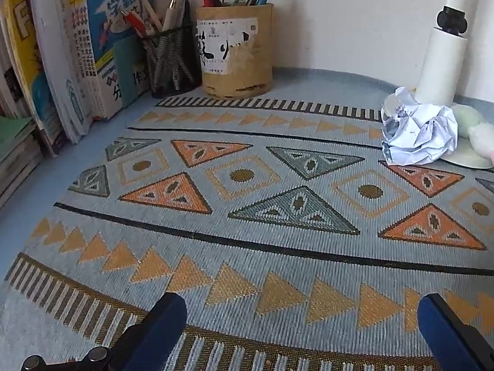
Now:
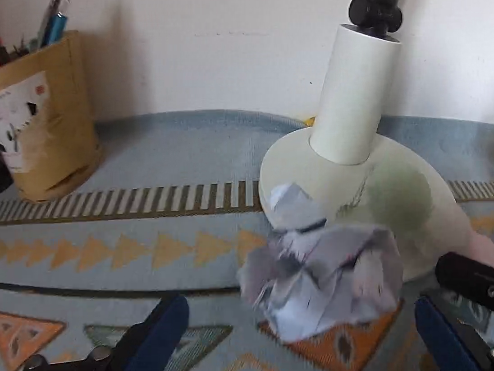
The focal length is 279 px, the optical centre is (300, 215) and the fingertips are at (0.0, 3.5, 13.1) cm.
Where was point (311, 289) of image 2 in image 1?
[414, 123]
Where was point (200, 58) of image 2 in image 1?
[347, 39]
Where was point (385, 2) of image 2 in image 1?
[456, 15]
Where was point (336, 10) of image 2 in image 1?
[430, 20]
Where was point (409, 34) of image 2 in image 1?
[479, 40]
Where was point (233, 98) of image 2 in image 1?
[366, 68]
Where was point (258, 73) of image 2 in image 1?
[383, 54]
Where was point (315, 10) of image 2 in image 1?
[418, 18]
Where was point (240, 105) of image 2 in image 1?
[370, 74]
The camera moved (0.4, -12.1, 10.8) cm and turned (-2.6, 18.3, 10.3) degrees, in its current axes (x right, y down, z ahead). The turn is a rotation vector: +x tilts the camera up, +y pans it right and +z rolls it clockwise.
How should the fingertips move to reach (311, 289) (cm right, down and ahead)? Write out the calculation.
In image 1: (414, 123)
Lens distortion: too large to triangulate
Depth ≈ 10.4 cm
Right of the camera = (x − centre x) × depth / focal length = (311 − 300) × 10.4 / 279 = 0.4 cm
Down from the camera = (y − centre y) × depth / focal length = (289 − 215) × 10.4 / 279 = 2.8 cm
From the fingertips = (right, down, depth) − fingertips = (0.4, 2.8, 10.4) − (0.0, 3.5, 13.1) = (0.4, -0.7, -2.7) cm
Would closing now pinch that exact spot? maybe
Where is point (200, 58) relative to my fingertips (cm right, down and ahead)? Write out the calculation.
In image 1: (347, 39)
Lens distortion: too large to triangulate
Depth ≈ 20.2 cm
Right of the camera ≈ -8.7 cm
Down from the camera ≈ -13.6 cm
From the fingertips = (right, down, depth) − fingertips = (-8.7, -13.6, 20.2) − (0.0, 3.5, 13.1) = (-8.7, -17.1, 7.1) cm
Would closing now pinch that exact spot? no
